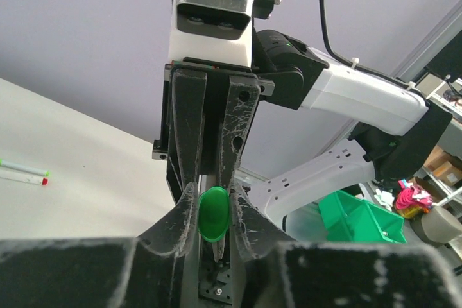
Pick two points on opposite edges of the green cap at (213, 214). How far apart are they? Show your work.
Actual size ≈ 2.6 cm
Edges: (213, 187), (213, 241)
Size in the image = 241 − 187 = 54 px
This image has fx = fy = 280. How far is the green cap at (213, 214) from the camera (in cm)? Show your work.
Distance = focal length × actual size / size in the image = 280 × 2.6 / 54 = 13.5 cm
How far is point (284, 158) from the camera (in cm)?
81.4
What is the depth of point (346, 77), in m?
0.302
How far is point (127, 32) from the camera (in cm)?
60.7
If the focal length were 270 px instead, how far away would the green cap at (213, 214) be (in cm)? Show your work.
Distance = focal length × actual size / size in the image = 270 × 2.6 / 54 = 13.0 cm
